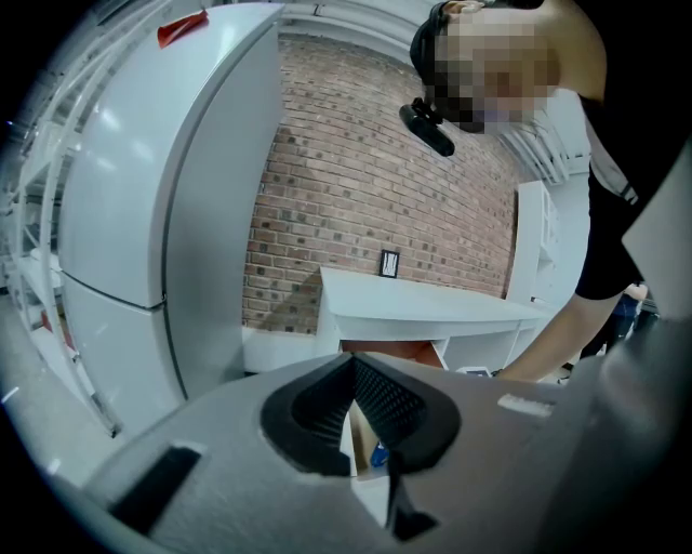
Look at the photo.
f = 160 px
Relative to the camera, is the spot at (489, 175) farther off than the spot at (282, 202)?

Yes

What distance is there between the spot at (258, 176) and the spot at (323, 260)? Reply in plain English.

That's roughly 51 centimeters.

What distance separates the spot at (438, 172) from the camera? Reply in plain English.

Around 93 centimeters.

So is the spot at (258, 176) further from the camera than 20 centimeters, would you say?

Yes

